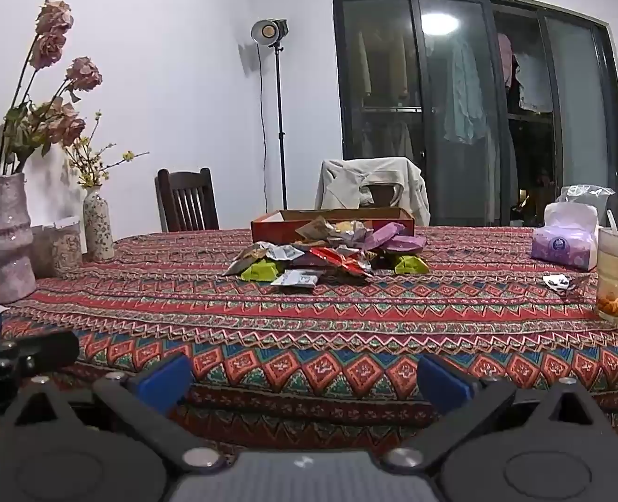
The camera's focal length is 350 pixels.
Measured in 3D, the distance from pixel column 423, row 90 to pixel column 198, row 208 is 1.67 m.
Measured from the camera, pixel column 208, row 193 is 1.53 m away.
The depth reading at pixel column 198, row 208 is 1.45 m.
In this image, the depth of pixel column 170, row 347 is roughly 0.32 m.
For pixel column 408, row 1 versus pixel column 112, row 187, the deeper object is pixel column 408, row 1.
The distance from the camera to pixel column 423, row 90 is 2.09 m.
